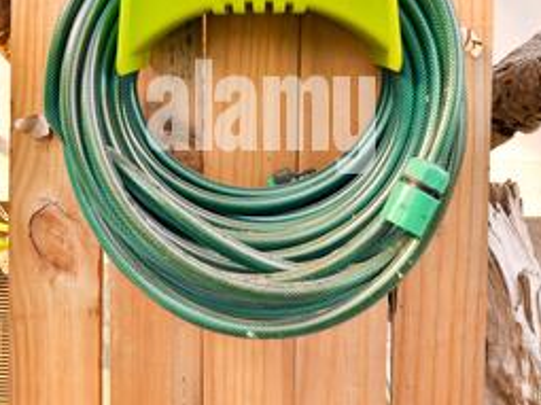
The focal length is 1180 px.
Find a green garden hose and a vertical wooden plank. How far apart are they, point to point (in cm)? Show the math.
Green garden hose: pixel (262, 227), depth: about 111.4 cm
Vertical wooden plank: pixel (136, 321), depth: about 126.4 cm
Difference across the image: about 17.4 cm
Depth difference = 126.4 - 111.4 = 15.0 cm
Straight-line distance = sqrt(difference across the image^2 + depth difference^2) = sqrt(17.4^2 + 15.0^2) = 23.0 cm
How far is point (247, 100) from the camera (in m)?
1.25
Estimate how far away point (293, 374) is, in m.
1.27
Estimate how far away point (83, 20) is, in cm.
113.2
